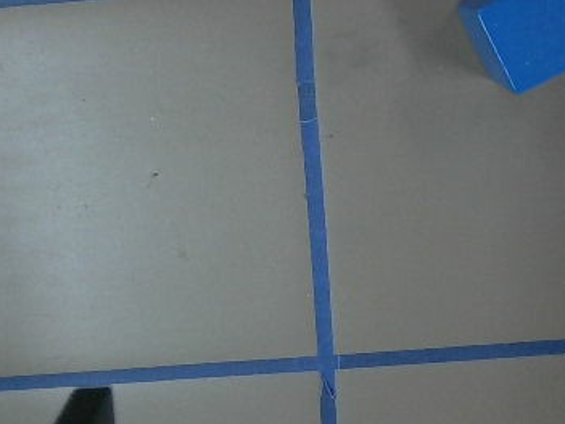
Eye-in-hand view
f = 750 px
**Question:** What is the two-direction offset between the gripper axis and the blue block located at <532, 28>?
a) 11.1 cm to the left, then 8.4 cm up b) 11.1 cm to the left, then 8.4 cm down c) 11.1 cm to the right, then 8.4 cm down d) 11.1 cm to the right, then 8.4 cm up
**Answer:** d

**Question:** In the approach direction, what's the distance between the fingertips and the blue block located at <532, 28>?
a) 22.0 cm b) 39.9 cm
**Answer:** a

